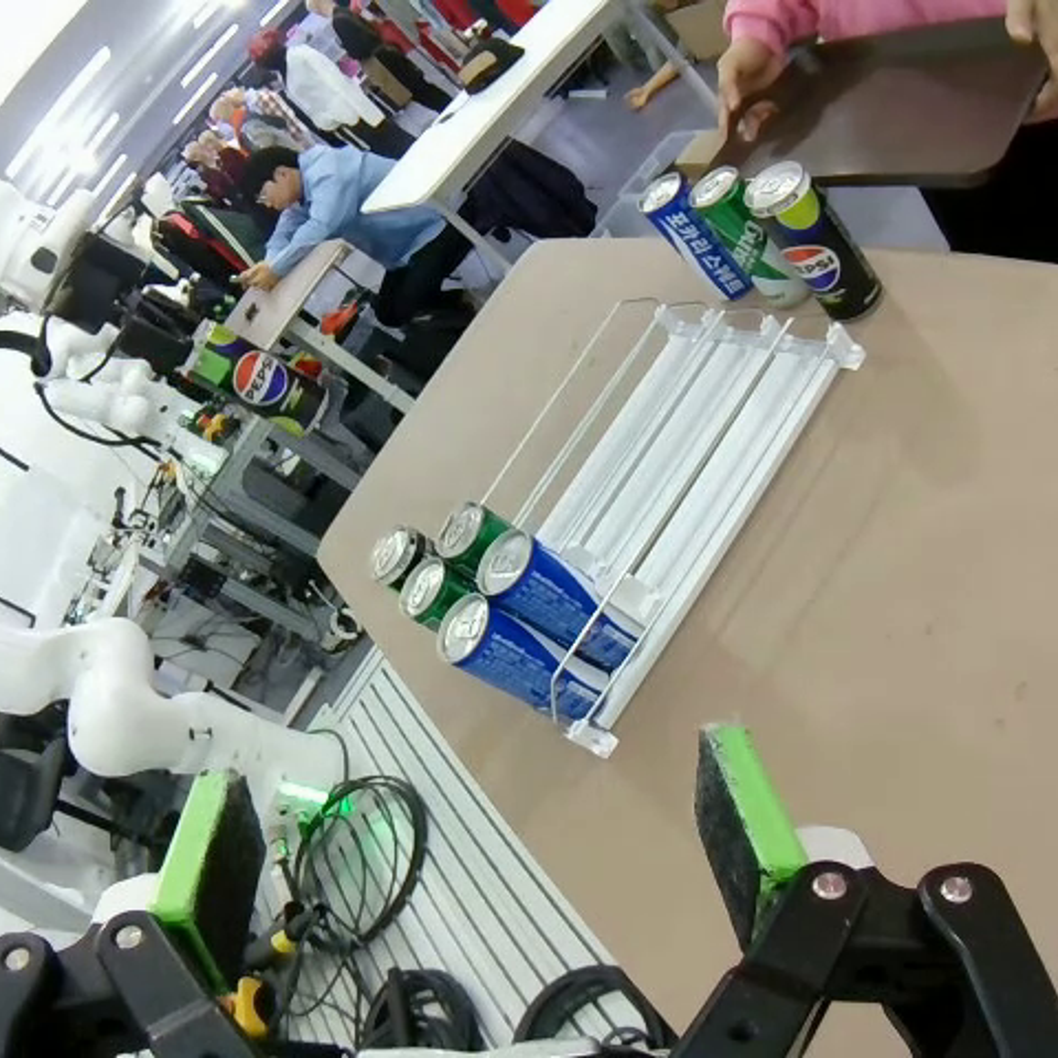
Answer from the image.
Question: After swapping the Pepsi can at pixel 814,243 with the blue can at pixel 486,644, is the Pepsi can at pixel 814,243 on the right or left side of the blue can at pixel 486,644, as seen by the camera? Return JSON.
Answer: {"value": "left"}

Question: If the green can at pixel 717,197 rolls and bumps the blue can at pixel 486,644, does the blue can at pixel 486,644 get pushed right or left as the camera sees it? Return JSON.
Answer: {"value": "left"}

Question: If the green can at pixel 717,197 were slid sideways to the farther side edge of the photo, which edge would it reach, right or left? Return JSON.
Answer: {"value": "left"}

Question: Swinging the camera left or right would put the Pepsi can at pixel 814,243 closer to the centre of view. Which is it? Return JSON.
Answer: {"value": "right"}

